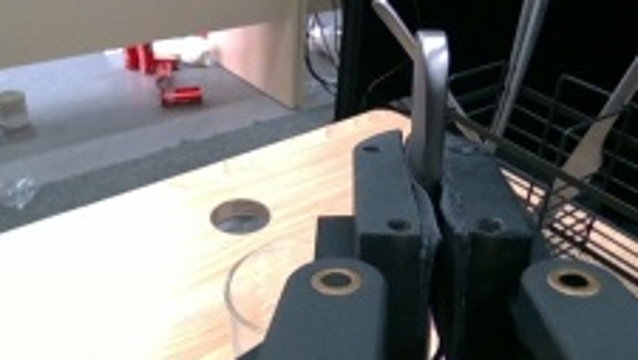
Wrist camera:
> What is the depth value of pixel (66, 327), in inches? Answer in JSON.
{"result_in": 16}
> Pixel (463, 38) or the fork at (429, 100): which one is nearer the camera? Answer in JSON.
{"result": "fork at (429, 100)"}
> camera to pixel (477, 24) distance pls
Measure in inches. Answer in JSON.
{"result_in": 57}
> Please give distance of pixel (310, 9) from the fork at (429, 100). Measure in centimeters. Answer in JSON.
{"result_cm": 200}
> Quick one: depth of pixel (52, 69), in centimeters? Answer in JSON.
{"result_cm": 233}
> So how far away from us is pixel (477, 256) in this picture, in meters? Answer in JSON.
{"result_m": 0.08}
